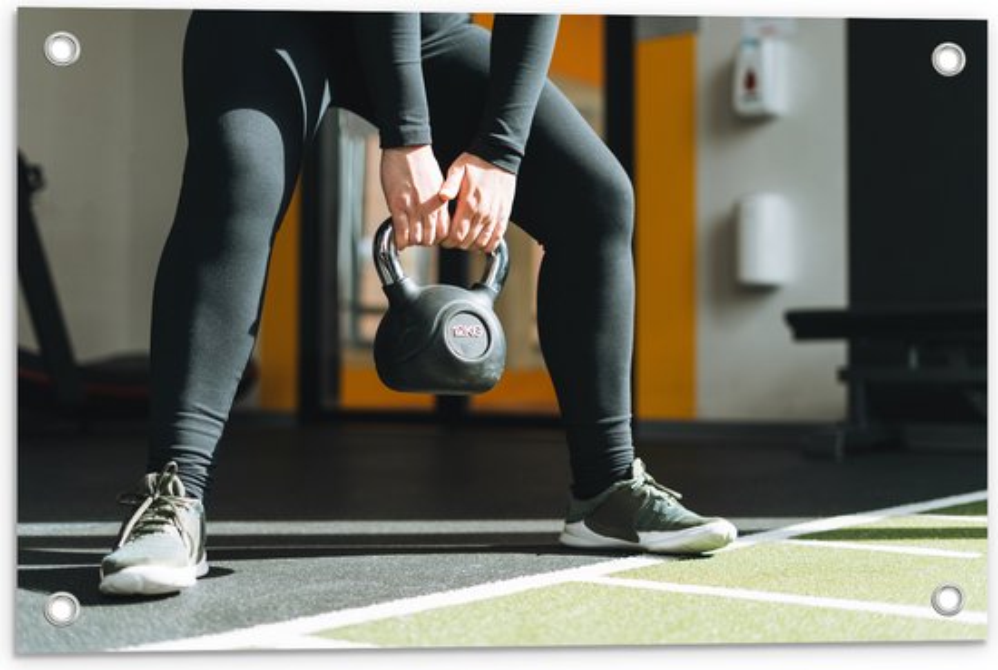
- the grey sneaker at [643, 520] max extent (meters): 0.249
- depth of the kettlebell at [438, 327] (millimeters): 2691
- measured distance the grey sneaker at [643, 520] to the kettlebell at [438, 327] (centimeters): 49.8
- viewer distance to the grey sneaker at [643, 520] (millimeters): 2983
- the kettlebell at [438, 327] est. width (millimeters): 219
